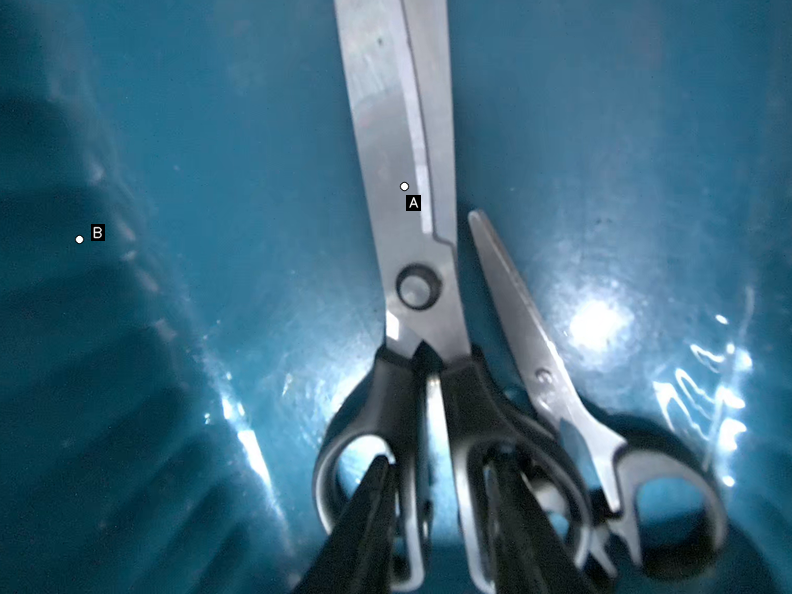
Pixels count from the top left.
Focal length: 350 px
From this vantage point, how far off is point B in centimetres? Roughly 7.2 cm from the viewpoint.
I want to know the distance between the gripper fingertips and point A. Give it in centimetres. approx 7.3 cm
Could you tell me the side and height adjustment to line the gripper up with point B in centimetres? 7.2 cm left and 6.2 cm up in the gripper's own frame.
